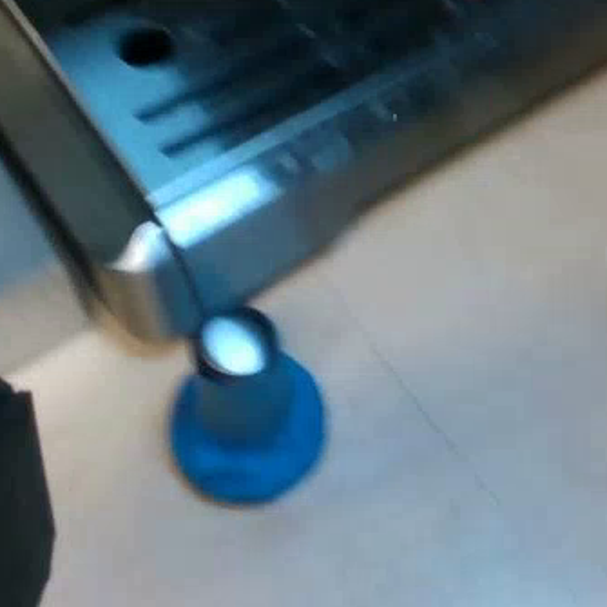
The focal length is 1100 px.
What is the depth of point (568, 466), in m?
0.362
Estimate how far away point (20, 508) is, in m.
0.110
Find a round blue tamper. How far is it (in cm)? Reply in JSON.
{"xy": [249, 408], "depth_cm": 31.3}
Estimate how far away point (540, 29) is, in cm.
39.0
